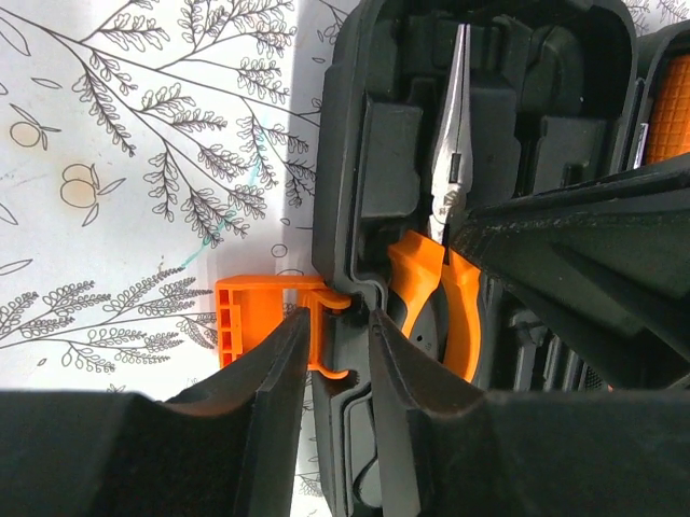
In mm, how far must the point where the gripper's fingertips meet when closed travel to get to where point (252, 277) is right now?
35

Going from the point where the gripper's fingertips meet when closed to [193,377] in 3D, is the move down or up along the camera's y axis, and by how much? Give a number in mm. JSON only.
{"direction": "down", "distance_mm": 26}

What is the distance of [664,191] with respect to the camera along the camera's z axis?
11.5cm

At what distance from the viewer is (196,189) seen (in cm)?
14.4

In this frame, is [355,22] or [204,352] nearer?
[355,22]

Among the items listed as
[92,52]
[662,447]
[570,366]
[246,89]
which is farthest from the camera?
[570,366]

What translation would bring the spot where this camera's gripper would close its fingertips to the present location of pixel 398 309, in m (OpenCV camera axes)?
(0.023, -0.001, 0.012)

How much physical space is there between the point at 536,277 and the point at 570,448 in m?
0.121

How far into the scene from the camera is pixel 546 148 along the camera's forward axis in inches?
7.09

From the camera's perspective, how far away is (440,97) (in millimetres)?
158

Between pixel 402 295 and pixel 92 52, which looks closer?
pixel 92 52

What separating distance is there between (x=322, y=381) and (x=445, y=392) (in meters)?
0.092

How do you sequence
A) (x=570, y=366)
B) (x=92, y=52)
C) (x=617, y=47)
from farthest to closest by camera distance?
(x=570, y=366) > (x=617, y=47) > (x=92, y=52)

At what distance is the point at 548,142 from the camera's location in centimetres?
18.0

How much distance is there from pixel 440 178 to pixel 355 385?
0.274 ft

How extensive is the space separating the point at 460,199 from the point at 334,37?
0.247 feet

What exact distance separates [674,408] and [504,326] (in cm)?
19.6

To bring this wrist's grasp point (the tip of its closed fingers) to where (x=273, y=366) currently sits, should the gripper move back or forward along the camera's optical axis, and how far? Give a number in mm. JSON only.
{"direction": "back", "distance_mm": 58}

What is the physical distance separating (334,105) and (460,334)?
111 millimetres

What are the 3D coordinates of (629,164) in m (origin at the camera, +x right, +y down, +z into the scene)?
(0.135, -0.048, 0.199)

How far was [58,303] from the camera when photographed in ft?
0.441

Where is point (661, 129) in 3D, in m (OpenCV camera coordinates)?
(0.166, -0.071, 0.220)

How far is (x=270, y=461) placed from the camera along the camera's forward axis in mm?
71

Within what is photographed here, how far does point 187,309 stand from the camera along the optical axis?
154 millimetres

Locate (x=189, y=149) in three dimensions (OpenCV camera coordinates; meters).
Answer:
(-0.053, -0.039, 0.140)

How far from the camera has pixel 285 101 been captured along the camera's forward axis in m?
0.150
